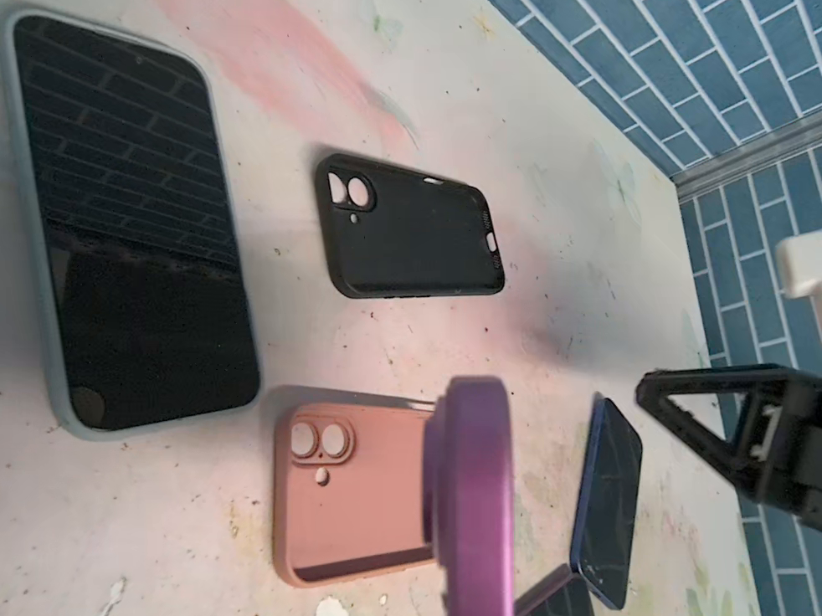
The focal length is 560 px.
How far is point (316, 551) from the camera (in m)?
0.252
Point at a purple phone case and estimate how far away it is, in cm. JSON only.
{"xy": [469, 428], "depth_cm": 6.3}
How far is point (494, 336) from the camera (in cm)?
39.5
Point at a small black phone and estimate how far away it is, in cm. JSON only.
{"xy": [608, 491], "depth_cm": 45.0}
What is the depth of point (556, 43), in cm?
61.6
